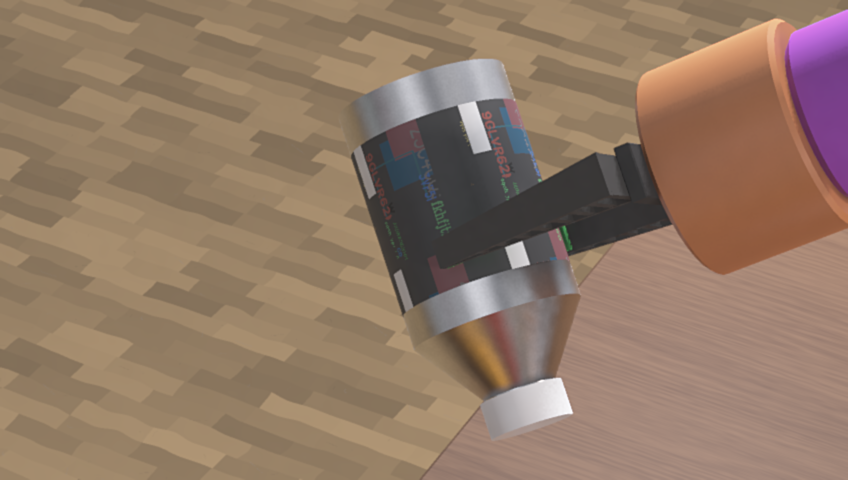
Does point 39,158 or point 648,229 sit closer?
point 648,229

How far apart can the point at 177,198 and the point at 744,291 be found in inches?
47.61

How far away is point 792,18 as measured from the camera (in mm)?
2535

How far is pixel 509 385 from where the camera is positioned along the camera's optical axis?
911 mm

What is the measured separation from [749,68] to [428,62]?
161.6cm

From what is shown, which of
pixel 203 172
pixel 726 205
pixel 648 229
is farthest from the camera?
pixel 203 172

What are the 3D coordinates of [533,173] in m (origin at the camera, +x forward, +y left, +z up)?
(0.923, -0.038, 0.023)

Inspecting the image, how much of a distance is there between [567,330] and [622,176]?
8.0 cm

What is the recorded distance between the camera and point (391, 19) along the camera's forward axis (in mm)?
2529

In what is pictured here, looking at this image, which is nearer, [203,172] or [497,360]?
[497,360]

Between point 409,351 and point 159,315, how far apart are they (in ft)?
0.69

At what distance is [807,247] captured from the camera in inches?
45.66

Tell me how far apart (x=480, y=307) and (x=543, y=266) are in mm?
27

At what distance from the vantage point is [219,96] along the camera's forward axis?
2.42 meters

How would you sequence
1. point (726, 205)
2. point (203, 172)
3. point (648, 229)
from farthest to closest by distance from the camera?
1. point (203, 172)
2. point (648, 229)
3. point (726, 205)

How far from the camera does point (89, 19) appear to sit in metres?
2.52

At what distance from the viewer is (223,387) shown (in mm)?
2083

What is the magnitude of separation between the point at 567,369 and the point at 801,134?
26.2 cm

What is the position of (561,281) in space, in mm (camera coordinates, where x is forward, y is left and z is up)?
(911, -48, -14)

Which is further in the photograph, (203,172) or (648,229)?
(203,172)

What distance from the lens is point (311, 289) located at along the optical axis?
7.173 ft

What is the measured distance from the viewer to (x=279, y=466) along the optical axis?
2.01 meters

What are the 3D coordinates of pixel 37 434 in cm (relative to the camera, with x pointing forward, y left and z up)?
(203.6, 29.9, -15.0)
